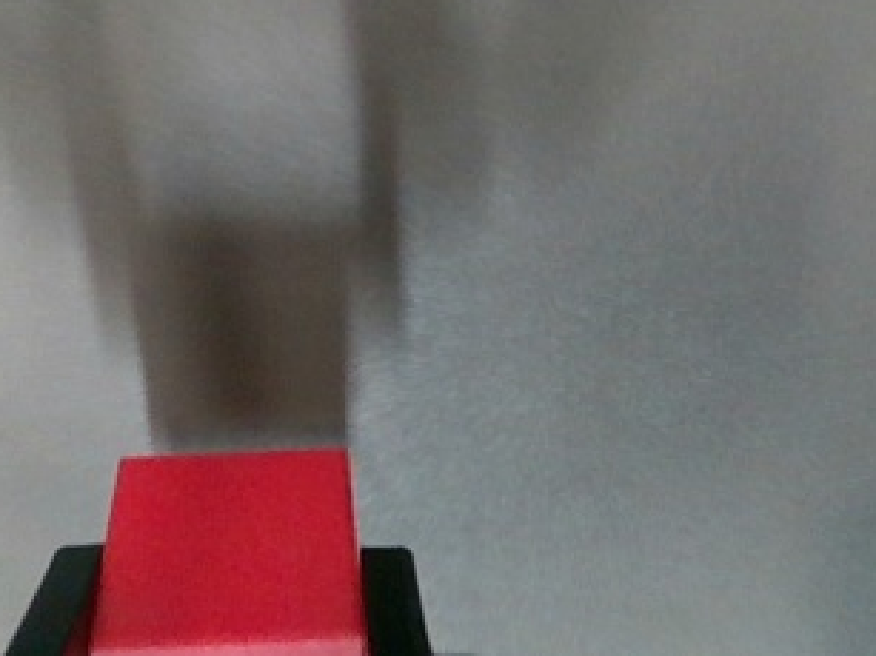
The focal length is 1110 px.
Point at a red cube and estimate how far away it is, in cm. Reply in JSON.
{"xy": [226, 640], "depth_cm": 13.6}
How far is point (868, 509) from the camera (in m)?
0.192
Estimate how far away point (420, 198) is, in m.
0.168
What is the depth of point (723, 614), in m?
0.203
